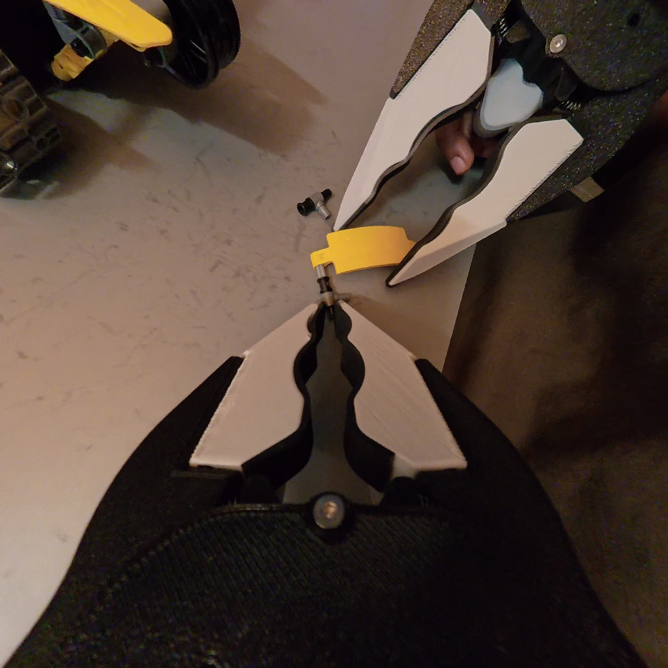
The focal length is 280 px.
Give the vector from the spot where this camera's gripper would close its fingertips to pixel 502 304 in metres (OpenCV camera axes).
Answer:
(0.117, -0.006, 0.042)

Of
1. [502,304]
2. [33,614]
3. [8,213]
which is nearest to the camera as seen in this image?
[33,614]

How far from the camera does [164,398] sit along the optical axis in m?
0.125

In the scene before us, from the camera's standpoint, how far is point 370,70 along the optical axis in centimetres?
21.4

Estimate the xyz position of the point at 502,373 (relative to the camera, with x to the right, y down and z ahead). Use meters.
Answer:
(0.106, 0.025, 0.177)

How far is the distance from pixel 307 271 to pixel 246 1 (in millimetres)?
200

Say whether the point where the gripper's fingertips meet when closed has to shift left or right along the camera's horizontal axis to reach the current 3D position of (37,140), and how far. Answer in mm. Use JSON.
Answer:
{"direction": "left", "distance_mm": 121}

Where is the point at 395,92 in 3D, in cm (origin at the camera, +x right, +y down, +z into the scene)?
(2.8, -11.1, 12.8)

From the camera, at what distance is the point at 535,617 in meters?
0.040

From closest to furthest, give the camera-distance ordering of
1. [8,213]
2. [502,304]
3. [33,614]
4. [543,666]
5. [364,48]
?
[543,666] < [33,614] < [8,213] < [502,304] < [364,48]

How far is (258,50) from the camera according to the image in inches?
7.31

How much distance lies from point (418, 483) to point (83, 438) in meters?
0.131

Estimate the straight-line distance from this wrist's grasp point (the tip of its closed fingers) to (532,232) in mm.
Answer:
181

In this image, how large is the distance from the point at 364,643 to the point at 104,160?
0.203 metres

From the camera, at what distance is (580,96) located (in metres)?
0.121

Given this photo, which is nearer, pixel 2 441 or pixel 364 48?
pixel 2 441

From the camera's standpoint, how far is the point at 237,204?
6.18 inches

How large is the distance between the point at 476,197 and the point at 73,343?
0.631ft

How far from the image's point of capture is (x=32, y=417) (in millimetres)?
110

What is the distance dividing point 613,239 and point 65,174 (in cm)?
31.0

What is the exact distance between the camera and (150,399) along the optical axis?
0.123 meters

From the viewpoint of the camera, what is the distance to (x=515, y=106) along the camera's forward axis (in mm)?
138

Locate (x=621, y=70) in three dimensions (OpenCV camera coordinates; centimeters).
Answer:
(11.1, -10.2, 10.8)

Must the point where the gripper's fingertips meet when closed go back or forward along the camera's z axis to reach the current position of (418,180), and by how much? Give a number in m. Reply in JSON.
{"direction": "forward", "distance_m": 0.050}

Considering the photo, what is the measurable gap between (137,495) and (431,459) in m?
0.064

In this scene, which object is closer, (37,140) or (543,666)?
(543,666)
